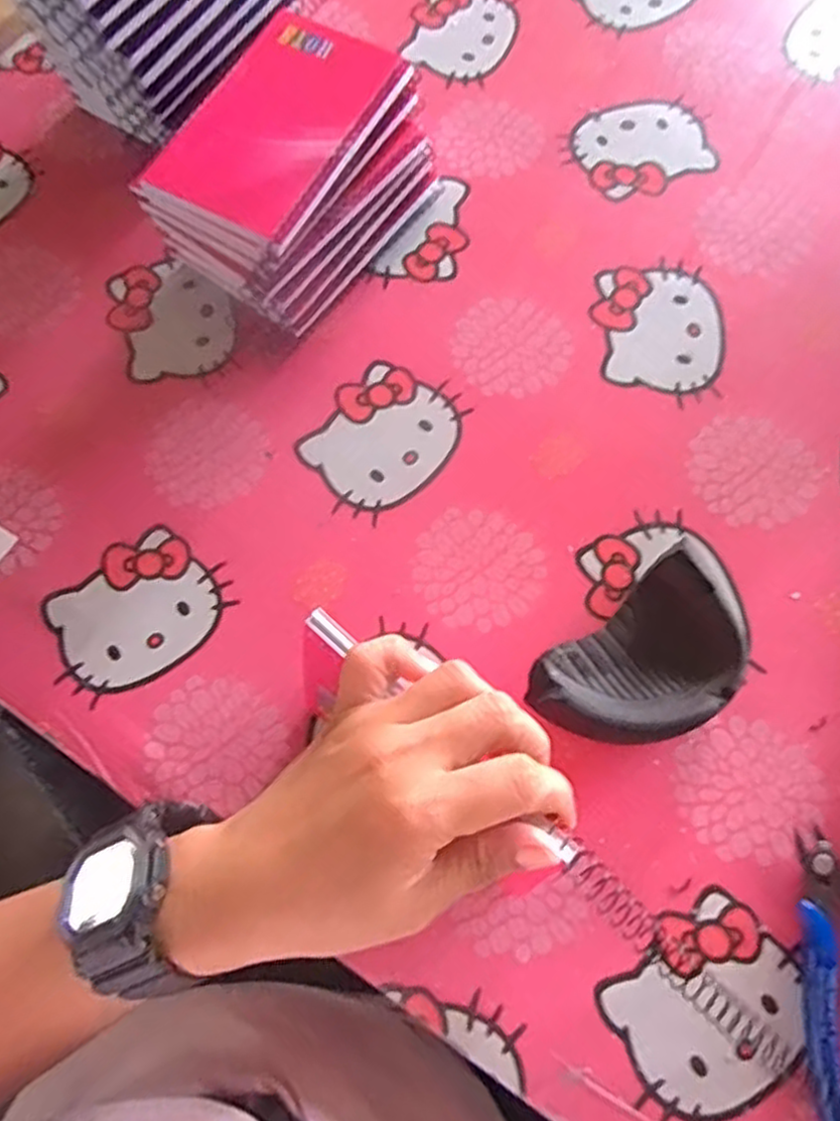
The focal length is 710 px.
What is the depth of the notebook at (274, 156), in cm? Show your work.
Edge pixels: (364, 40), (194, 239)
Physical span ≈ 13.3 cm
Apparent span = √((364 - 194)² + (239 - 40)²) = 262 px
Distance = focal length × physical span / apparent span = 710 × 13.3 / 262 = 36.0 cm
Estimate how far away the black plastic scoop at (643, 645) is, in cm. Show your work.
Edge pixels: (541, 717), (722, 564)
Physical span ≈ 10.9 cm
Apparent span = √((722 - 541)² + (717 - 564)²) = 237 px
Distance = focal length × physical span / apparent span = 710 × 10.9 / 237 = 32.7 cm
